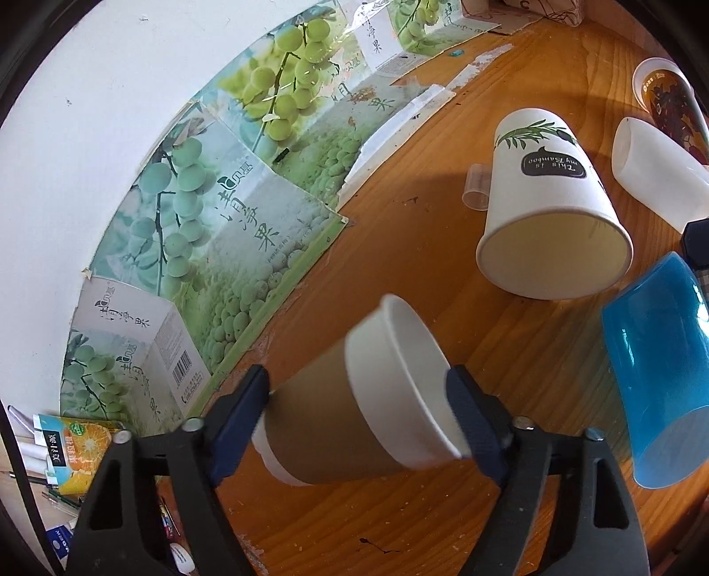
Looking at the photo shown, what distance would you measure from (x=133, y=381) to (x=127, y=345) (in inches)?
2.24

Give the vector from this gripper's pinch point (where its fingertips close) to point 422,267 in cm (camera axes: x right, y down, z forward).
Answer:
(3.8, -5.1, 2.0)

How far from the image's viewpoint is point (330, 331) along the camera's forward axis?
16.1 centimetres

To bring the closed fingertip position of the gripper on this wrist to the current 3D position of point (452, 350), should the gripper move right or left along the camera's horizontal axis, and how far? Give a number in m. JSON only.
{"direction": "right", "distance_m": 0.051}

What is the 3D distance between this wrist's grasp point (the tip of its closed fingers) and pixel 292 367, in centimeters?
5.2

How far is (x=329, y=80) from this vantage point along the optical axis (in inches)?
7.63

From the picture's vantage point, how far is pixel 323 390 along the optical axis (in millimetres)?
89

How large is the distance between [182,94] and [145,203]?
86 millimetres

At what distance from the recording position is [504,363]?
0.122m

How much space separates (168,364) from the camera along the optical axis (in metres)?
0.209

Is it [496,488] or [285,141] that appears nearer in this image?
[496,488]

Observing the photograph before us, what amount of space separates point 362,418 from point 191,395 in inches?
7.30

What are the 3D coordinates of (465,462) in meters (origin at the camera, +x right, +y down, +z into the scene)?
(0.057, 0.087, 0.115)

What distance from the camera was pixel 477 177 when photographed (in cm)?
13.7

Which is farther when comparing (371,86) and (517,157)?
(371,86)

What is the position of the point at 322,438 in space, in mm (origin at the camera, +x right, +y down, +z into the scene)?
(-12, 50, 86)

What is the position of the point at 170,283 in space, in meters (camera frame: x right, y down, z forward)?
(-0.171, -0.012, 0.210)

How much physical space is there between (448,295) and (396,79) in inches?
8.56

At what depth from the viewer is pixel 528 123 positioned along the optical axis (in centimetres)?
9.2

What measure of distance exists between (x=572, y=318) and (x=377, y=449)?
0.122 m

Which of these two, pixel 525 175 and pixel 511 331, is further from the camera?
pixel 511 331

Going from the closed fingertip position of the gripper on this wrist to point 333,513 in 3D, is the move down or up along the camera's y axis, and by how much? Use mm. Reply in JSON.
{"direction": "down", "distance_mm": 100}

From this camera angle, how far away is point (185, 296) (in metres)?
0.218

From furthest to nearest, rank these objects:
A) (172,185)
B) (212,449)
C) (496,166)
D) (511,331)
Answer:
(172,185)
(511,331)
(496,166)
(212,449)

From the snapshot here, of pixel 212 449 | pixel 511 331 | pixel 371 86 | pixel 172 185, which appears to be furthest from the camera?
pixel 371 86

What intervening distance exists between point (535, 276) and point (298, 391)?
0.367 ft

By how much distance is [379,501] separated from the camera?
4.84 inches
